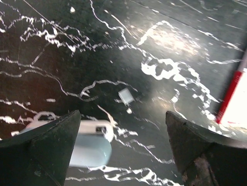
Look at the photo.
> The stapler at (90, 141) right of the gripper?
no
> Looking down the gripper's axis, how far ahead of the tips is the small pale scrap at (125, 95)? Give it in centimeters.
3.4 centimeters
